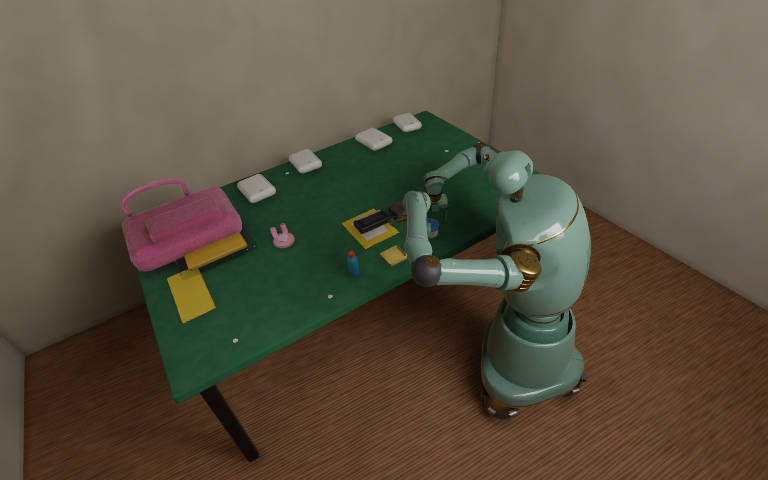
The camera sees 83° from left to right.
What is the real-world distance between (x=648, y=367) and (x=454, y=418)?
102.5 centimetres

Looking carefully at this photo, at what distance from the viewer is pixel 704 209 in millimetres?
2433

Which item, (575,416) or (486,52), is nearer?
(575,416)

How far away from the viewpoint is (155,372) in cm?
237.8

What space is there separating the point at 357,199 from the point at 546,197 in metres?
1.011

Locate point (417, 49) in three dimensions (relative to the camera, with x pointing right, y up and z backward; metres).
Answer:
(0.222, 1.264, -2.863)

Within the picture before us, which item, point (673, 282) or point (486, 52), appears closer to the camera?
point (673, 282)

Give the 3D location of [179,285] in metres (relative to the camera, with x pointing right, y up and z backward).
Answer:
(-0.850, -0.189, -1.793)

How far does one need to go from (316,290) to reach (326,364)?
76.9 cm

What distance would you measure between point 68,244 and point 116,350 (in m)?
0.661

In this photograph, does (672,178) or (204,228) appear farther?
(672,178)

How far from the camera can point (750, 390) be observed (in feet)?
6.717

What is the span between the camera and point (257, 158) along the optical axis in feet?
8.718

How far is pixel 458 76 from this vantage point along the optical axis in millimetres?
3178

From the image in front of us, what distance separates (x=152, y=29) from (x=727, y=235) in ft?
10.348

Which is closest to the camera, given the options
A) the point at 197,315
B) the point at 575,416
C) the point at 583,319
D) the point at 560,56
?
the point at 197,315

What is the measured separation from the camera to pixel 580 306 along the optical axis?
8.163 feet

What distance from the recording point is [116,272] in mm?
2557

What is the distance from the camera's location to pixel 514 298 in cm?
152.2

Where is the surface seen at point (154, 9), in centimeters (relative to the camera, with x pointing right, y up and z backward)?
(-105.4, 105.9, -198.2)

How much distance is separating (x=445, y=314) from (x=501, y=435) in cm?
73.3

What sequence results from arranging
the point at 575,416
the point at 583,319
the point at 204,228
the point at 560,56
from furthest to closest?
1. the point at 560,56
2. the point at 583,319
3. the point at 575,416
4. the point at 204,228

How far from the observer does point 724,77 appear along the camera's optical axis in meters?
2.094
